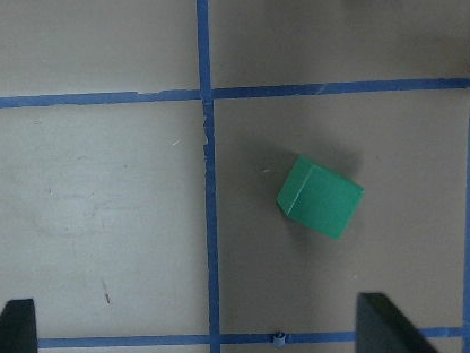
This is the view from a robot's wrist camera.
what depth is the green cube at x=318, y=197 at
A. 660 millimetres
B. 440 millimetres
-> B.
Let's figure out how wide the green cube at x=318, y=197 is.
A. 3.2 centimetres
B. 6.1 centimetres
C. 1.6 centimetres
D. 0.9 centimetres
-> B.
